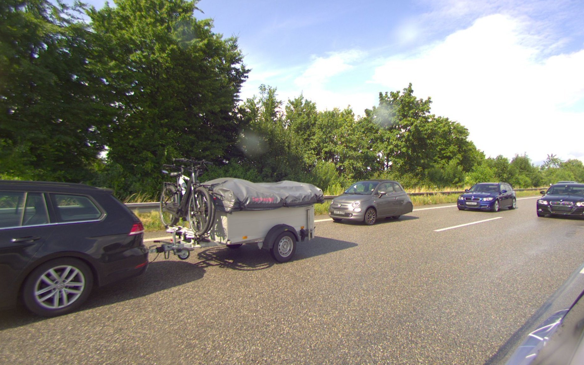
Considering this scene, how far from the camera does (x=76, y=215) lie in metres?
3.54

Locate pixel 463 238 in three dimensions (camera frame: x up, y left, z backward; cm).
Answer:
(-135, -432, -801)

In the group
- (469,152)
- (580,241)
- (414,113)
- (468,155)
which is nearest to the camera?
(580,241)

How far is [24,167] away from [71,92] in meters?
3.01

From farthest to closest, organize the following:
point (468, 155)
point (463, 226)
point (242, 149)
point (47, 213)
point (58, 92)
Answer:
1. point (468, 155)
2. point (242, 149)
3. point (58, 92)
4. point (463, 226)
5. point (47, 213)

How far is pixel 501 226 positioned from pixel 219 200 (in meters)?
9.39

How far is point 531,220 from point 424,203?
7981 mm

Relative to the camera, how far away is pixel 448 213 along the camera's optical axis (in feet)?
47.8

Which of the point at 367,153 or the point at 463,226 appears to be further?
the point at 367,153

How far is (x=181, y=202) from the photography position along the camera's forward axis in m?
5.89

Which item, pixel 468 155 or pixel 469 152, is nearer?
pixel 468 155

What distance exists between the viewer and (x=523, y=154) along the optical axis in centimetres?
4942

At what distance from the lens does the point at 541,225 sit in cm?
1050

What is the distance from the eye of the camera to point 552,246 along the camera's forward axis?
23.5 ft

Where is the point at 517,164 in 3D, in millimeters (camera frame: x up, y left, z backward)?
(2752, -35678, -50159)

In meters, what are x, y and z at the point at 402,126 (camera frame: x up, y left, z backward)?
(5.23, -10.78, -30.66)

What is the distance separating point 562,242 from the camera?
7577 mm

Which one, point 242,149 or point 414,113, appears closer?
point 242,149

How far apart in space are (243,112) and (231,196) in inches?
557

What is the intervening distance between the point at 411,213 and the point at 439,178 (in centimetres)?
1948

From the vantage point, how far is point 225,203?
15.8 ft

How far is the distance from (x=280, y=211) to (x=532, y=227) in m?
8.68

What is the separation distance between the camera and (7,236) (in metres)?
3.08
